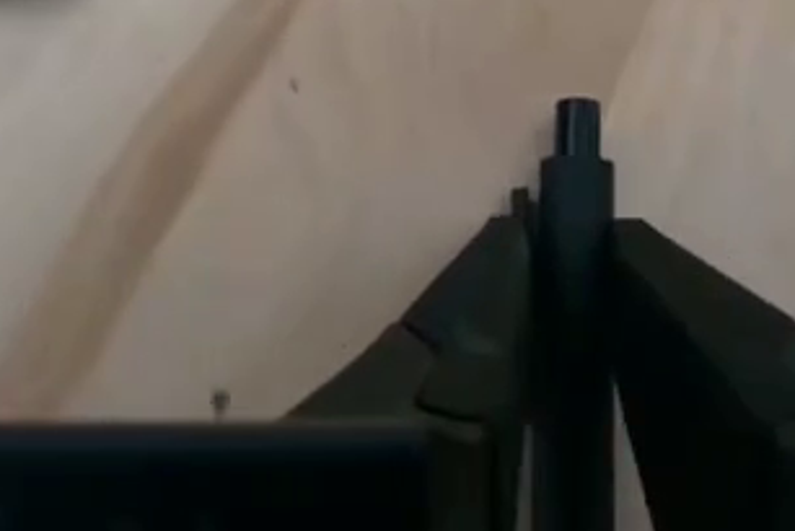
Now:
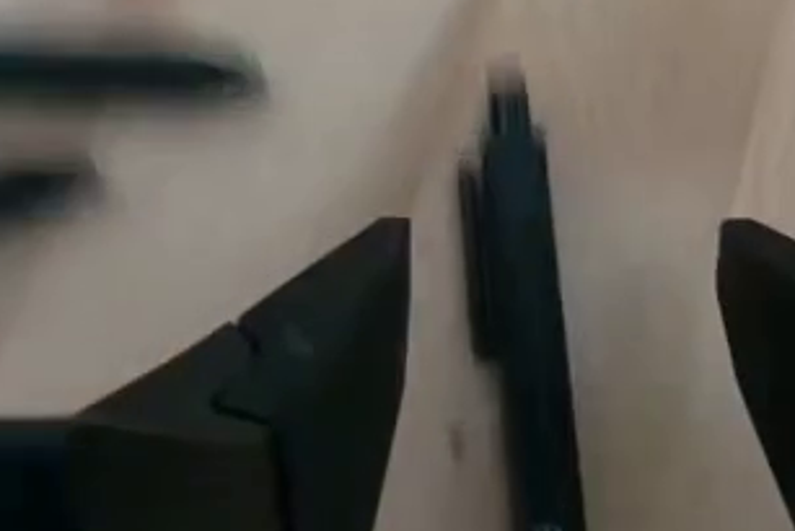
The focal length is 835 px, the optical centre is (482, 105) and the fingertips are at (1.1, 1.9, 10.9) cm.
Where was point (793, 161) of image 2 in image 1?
[653, 135]
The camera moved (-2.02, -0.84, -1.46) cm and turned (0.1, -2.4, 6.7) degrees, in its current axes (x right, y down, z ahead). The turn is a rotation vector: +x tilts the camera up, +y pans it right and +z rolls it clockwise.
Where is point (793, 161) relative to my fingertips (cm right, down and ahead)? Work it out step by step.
In image 1: (653, 135)
Lens distortion: small
Corrected for the turn = (653, 135) rotated by (-0.1, 2.4, -6.7) degrees = (692, 114)
Shift in x = 692 - 793 = -101 px
Pixels from centre = 692 - 482 = 210 px
Depth = (focal length * move right - pixels from centre * move ahead) / shift = (835 * (-2.02) - 210 * (-1.46)) / (-101) = (-1686.7 - (-306.6)) / (-101) = -1380.1 / (-101) = 13.7 cm
Right of the camera = (x - centre x) * depth / focal length = (793 - 482) * 13.7 / 835 = 5.1 cm
Down from the camera = (y - centre y) * depth / focal length = (161 - 105) * 13.7 / 835 = 0.9 cm
Offset = (right, down, depth) - fingertips = (5.1, 0.9, 13.7) - (1.1, 1.9, 10.9) = (4.0, -1.0, 2.8) cm
Between the fingers? no
